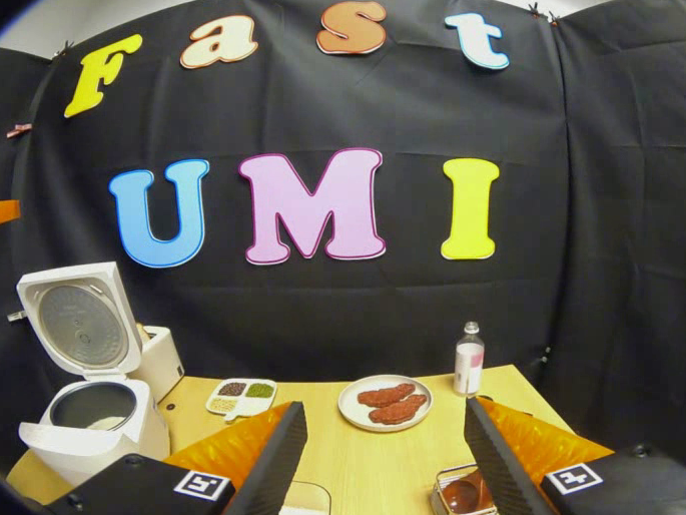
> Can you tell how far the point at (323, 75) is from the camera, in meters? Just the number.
0.745
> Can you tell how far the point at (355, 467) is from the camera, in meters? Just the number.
0.439
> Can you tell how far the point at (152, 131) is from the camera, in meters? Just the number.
0.729
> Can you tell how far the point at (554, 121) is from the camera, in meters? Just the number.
0.801
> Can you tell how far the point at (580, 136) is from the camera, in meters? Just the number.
0.762
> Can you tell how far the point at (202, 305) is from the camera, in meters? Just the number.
0.817
